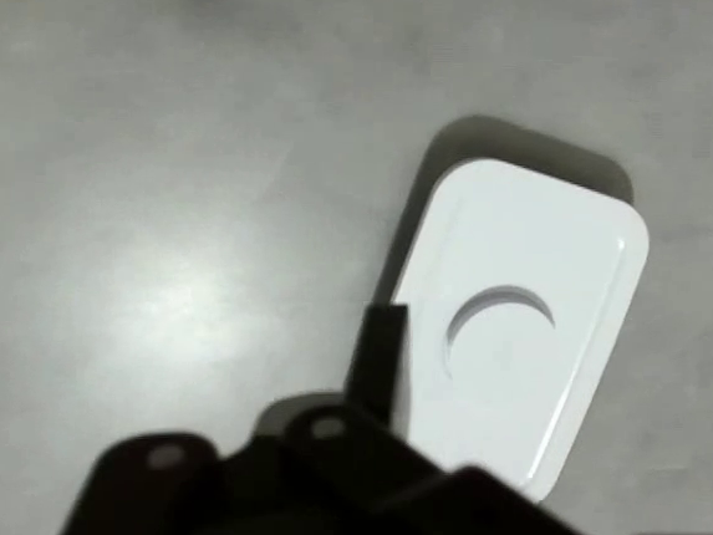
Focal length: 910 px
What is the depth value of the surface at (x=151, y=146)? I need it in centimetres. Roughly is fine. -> 39
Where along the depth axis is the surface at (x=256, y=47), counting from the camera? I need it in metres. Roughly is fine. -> 0.38
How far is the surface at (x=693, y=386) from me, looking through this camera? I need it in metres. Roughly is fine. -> 0.46
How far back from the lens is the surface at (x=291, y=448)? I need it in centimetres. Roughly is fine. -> 11
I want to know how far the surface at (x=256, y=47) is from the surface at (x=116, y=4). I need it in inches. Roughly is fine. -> 2
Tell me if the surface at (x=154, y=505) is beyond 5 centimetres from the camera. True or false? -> true
